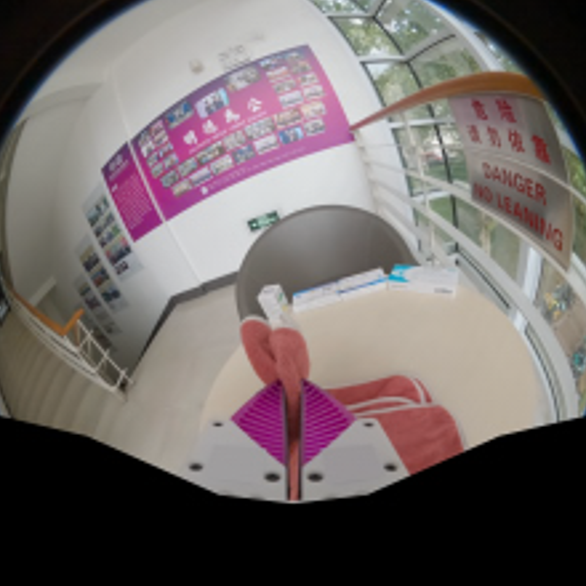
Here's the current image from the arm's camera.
In this image, which is closer: the spot at (440, 137) or the spot at (294, 230)? Answer: The spot at (294, 230)
What's the z-distance of the spot at (347, 259) from the camera? Answer: Approx. 4 feet
Camera-wise, the spot at (145, 395) or the spot at (267, 203), which is closer? Answer: The spot at (145, 395)
Estimate the camera's range to the spot at (118, 416). Answer: Approx. 5 feet
How far away from the viewer does the spot at (289, 195) sit? Answer: Approx. 7 feet
